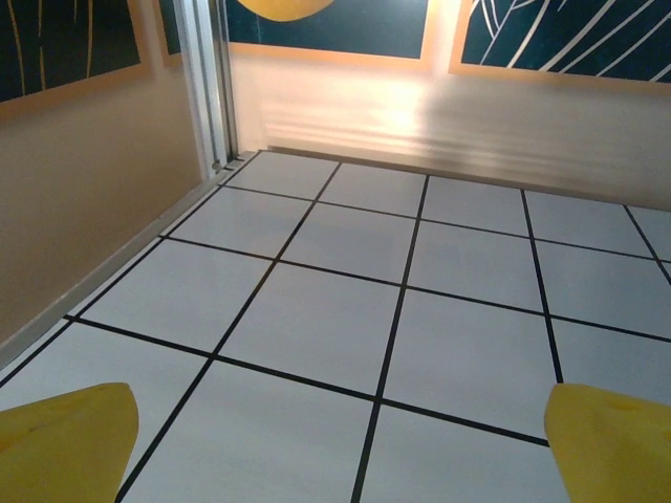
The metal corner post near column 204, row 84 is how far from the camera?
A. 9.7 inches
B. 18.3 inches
B. 18.3 inches

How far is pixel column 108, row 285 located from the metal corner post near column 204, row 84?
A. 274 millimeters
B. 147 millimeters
A. 274 millimeters

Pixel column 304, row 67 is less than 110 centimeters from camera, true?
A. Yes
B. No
A. Yes

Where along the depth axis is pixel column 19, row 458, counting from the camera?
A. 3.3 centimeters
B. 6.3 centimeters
B. 6.3 centimeters

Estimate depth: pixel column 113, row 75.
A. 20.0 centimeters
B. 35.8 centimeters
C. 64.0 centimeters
B. 35.8 centimeters

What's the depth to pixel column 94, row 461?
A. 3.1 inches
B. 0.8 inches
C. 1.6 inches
A. 3.1 inches

